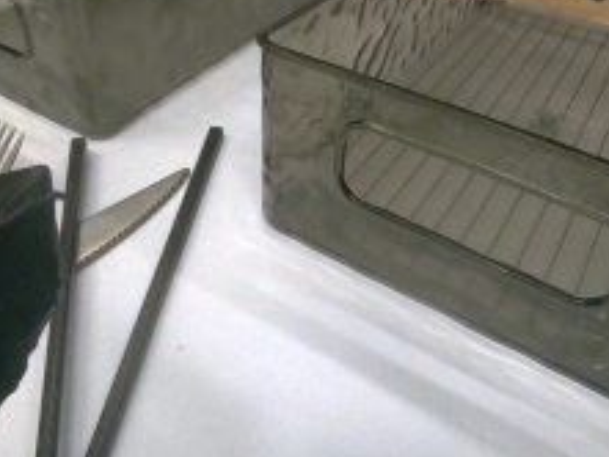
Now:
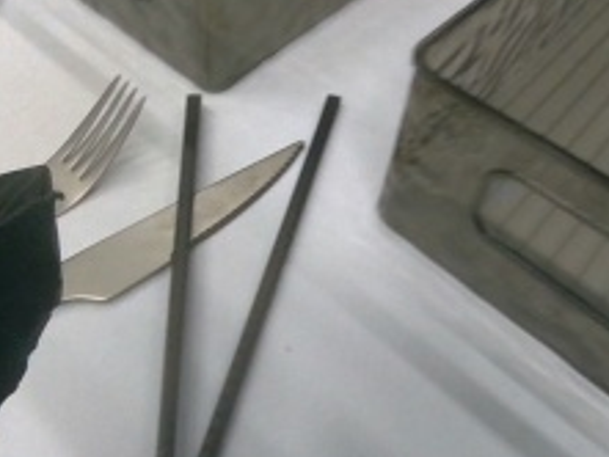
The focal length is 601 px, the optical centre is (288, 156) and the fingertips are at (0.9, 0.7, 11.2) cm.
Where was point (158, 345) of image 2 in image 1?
[39, 366]
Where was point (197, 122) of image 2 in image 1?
[81, 163]
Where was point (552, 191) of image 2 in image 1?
[402, 131]
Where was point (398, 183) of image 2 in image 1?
[275, 180]
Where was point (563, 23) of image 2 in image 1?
[421, 49]
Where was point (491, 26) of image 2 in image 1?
[339, 29]
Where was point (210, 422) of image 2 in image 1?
[97, 427]
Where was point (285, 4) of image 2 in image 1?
[162, 50]
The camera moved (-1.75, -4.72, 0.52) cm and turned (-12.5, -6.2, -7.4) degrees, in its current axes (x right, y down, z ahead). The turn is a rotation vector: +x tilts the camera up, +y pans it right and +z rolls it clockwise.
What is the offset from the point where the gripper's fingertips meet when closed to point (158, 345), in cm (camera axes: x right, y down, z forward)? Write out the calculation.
In image 1: (39, 366)
Lens distortion: small
With the camera's turn undone = (39, 366) rotated by (12.5, 6.2, 7.4) degrees = (107, 196)
Shift in y = 196 - 345 = -149 px
Pixels from centre = 196 - 156 = 40 px
Depth = (focal length * move down - pixels from centre * move ahead) / shift = (601 * (-4.72) - 40 * 0.52) / (-149) = (-2836.72 - 20.8) / (-149) = -2857.52 / (-149) = 19.2 cm
Right of the camera = (x - centre x) * depth / focal length = (158 - 288) * 19.2 / 601 = -4.2 cm
Down from the camera = (y - centre y) * depth / focal length = (345 - 156) * 19.2 / 601 = 6.0 cm
Offset = (right, down, depth) - fingertips = (-4.2, 6.0, 19.2) - (0.9, 0.7, 11.2) = (-5.1, 5.3, 8.0) cm
Between the fingers? no
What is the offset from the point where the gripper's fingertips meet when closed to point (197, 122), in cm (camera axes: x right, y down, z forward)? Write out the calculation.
In image 1: (81, 163)
Lens distortion: small
With the camera's turn undone = (81, 163) rotated by (12.5, 6.2, 7.4) degrees = (156, 9)
Shift in y = 9 - 122 = -113 px
Pixels from centre = 9 - 156 = -147 px
Depth = (focal length * move down - pixels from centre * move ahead) / shift = (601 * (-4.72) - (-147) * 0.52) / (-113) = (-2836.72 - (-76.44)) / (-113) = -2760.28 / (-113) = 24.4 cm
Right of the camera = (x - centre x) * depth / focal length = (197 - 288) * 24.4 / 601 = -3.7 cm
Down from the camera = (y - centre y) * depth / focal length = (122 - 156) * 24.4 / 601 = -1.4 cm
Offset = (right, down, depth) - fingertips = (-3.7, -1.4, 24.4) - (0.9, 0.7, 11.2) = (-4.6, -2.1, 13.2) cm
Between the fingers? no
